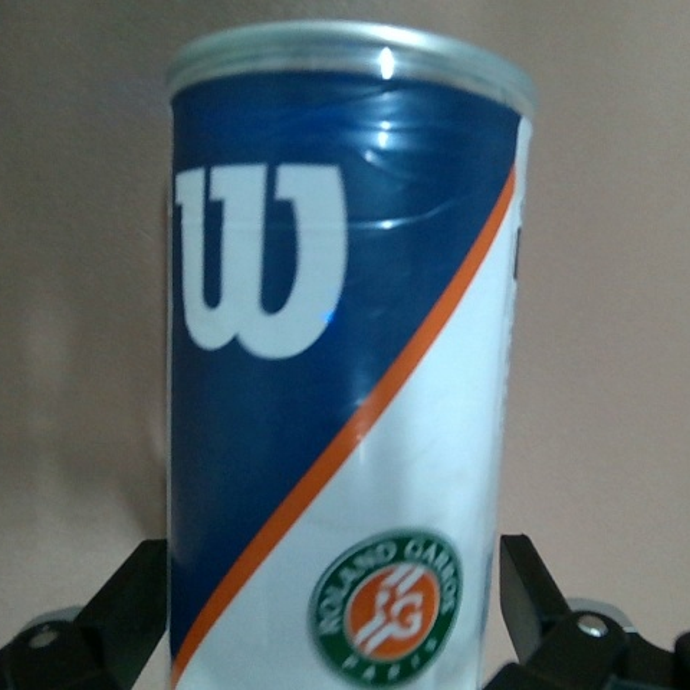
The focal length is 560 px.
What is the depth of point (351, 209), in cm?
9.0
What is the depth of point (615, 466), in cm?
19.3
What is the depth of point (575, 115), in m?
0.173
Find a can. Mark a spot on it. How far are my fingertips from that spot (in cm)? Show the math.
Where the fingertips would meet: at (337, 549), depth ≈ 16.4 cm
Can: at (350, 154), depth ≈ 8.9 cm
Forward = object depth - fingertip depth = 8.9 - 16.4 = -7.5 cm
Right of the fingertips ≈ 0.7 cm
Down from the fingertips ≈ -9.1 cm
Total distance = √(forward² + right² + down²) = √((-7.5)² + 0.7² + (-9.1)²) = 11.8 cm
